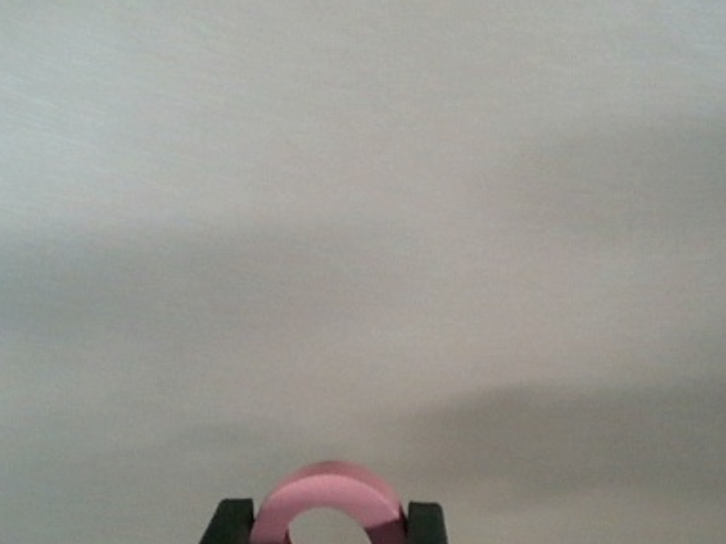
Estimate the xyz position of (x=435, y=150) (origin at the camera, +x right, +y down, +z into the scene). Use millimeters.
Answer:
(20, -33, 198)

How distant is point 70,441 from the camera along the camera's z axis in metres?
0.23

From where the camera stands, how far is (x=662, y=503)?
0.684 feet

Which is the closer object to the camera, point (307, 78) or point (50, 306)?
point (307, 78)

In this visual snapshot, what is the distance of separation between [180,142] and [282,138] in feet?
0.10

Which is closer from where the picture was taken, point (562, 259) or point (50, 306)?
point (562, 259)

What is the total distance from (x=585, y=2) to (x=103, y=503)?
0.20 m

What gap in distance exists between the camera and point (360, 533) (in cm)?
22.2

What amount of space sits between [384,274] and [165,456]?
3.53 inches

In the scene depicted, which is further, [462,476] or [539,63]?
[462,476]

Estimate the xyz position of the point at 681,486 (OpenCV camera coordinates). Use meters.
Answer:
(0.092, 0.062, 0.207)

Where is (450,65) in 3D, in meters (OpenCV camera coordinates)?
(0.023, -0.054, 0.194)

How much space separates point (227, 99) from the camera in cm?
20.3

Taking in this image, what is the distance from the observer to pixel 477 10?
190mm

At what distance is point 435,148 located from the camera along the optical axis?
19.8 cm

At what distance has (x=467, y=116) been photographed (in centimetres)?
19.5

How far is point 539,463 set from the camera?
0.693 feet

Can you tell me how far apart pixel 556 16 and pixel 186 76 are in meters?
0.10

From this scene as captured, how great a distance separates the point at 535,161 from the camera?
0.20 m

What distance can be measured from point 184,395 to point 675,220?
14.9cm
